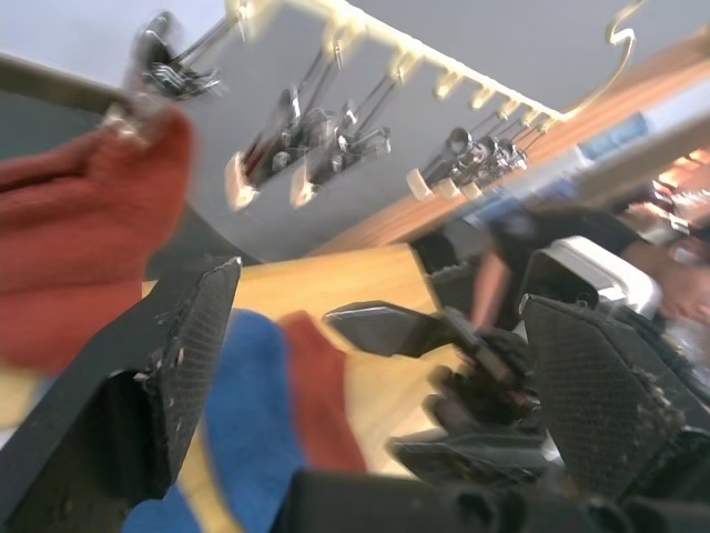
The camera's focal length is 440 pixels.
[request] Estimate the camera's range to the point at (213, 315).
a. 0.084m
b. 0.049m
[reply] a. 0.084m
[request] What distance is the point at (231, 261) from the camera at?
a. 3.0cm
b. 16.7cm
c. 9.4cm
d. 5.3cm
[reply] c. 9.4cm
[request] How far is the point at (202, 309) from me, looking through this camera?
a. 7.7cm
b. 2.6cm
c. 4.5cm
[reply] a. 7.7cm
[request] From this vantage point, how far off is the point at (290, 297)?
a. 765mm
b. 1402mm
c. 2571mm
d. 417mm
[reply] d. 417mm
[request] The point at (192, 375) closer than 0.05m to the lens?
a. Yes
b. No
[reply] b. No
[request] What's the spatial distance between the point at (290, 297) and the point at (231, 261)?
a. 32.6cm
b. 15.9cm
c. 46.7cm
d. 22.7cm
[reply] a. 32.6cm
